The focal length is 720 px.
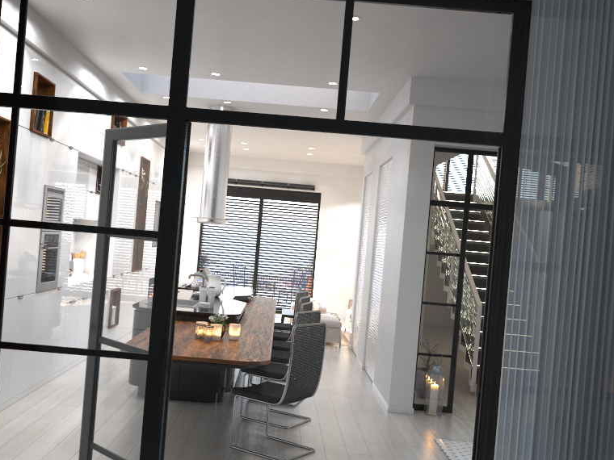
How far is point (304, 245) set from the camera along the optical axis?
15.7 meters

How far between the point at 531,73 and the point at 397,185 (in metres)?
5.05

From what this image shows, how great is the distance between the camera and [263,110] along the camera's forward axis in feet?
9.78

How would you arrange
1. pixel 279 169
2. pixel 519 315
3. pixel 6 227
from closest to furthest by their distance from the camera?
pixel 519 315 → pixel 6 227 → pixel 279 169

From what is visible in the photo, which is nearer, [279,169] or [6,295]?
[6,295]

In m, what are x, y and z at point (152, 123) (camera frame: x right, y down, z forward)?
(-0.64, -0.45, 2.97)

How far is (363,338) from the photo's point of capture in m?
9.61

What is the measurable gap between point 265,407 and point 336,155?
7907 mm

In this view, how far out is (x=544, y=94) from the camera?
2.75 metres

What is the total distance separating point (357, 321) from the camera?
1079 centimetres

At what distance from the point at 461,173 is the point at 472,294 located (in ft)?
6.46

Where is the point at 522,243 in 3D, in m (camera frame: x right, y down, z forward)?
(0.82, 0.05, 2.76)

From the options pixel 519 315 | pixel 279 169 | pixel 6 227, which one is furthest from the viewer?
pixel 279 169

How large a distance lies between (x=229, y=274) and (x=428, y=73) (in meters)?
13.1

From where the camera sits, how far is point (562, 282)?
2755 mm

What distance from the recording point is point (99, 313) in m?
2.95

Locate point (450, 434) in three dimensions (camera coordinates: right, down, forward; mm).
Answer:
(1291, 1848, 6495)

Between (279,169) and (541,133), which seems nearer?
(541,133)

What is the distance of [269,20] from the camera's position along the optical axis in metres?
2.99

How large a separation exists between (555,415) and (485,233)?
9114mm

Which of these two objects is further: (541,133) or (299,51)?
(299,51)

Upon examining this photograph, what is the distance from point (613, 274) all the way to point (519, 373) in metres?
0.51

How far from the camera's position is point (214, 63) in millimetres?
2978
